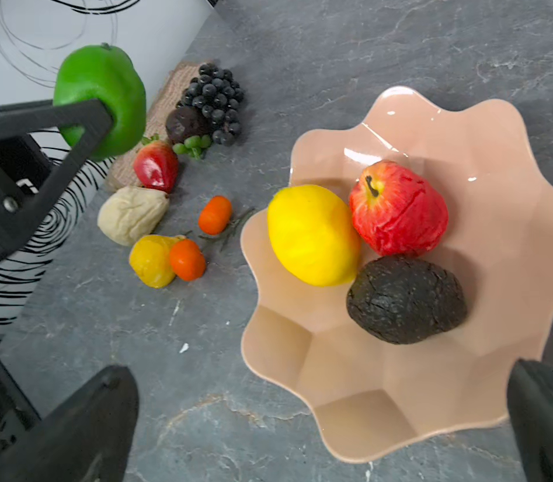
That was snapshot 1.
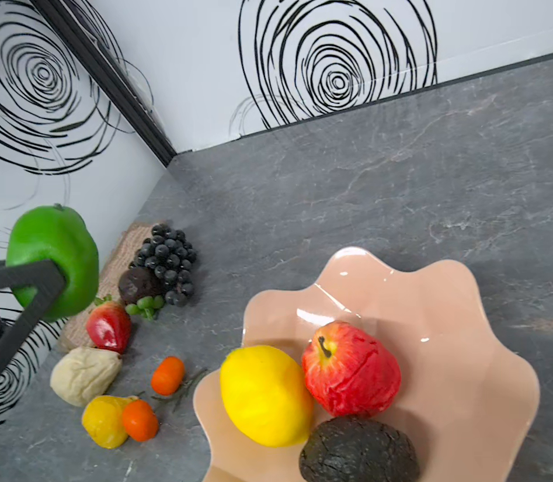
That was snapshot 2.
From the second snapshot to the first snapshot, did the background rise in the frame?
yes
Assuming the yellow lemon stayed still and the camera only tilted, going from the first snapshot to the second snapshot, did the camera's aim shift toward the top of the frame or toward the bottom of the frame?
toward the top of the frame
